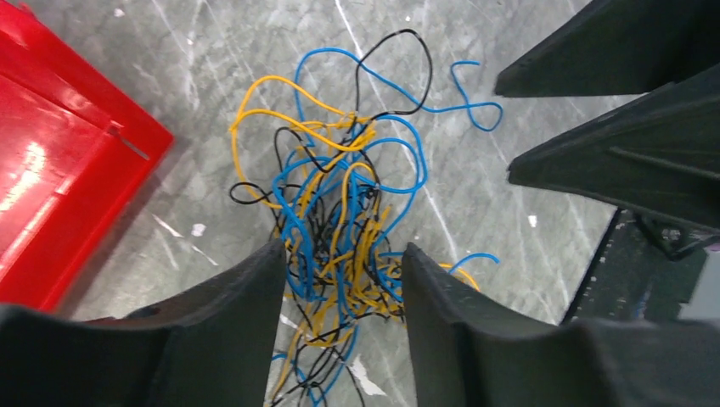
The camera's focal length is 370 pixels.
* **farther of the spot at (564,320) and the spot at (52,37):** spot at (564,320)
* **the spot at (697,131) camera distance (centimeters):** 11.6
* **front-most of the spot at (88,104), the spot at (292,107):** spot at (88,104)
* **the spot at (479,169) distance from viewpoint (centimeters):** 27.6
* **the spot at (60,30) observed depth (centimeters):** 18.1
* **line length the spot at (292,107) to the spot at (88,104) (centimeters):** 10.7
